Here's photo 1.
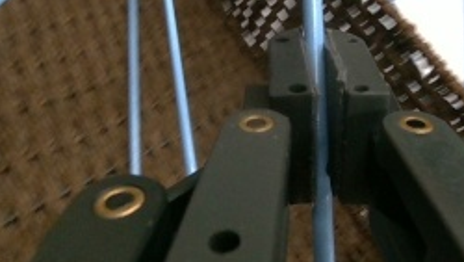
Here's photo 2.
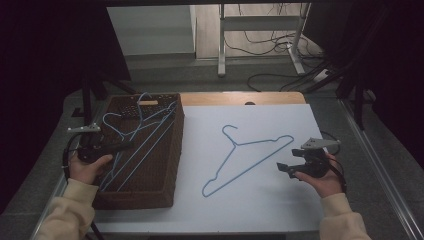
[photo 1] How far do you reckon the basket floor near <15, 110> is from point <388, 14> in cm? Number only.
20.0

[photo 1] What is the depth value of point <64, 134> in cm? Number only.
23.0

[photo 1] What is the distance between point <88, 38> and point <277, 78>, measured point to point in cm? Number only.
20.2

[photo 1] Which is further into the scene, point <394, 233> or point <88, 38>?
point <88, 38>

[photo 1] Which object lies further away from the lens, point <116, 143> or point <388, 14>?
point <116, 143>

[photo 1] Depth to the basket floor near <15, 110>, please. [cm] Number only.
22.9

